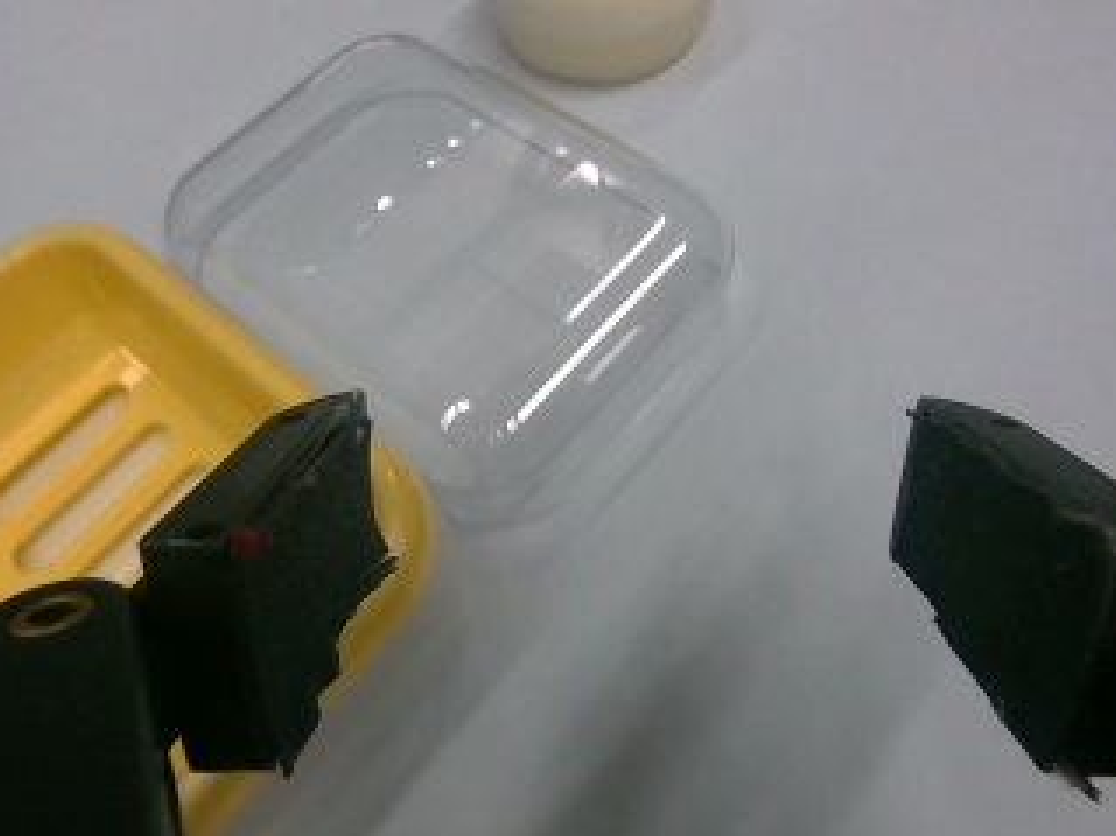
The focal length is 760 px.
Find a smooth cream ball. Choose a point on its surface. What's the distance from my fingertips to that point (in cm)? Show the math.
Where the fingertips would meet: at (631, 470), depth: about 11.4 cm
Smooth cream ball: at (599, 43), depth: about 20.8 cm
Ahead = object depth - fingertip depth = 20.8 - 11.4 = 9.4 cm
Right of the fingertips: about -0.1 cm
Down from the fingertips: about -11.1 cm
Total distance = sqrt(ahead^2 + right^2 + down^2) = sqrt(9.4^2 + (-0.1)^2 + (-11.1)^2) = 14.5 cm
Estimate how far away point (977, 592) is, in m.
0.083
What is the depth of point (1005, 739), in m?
0.141
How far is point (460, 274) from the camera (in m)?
0.203
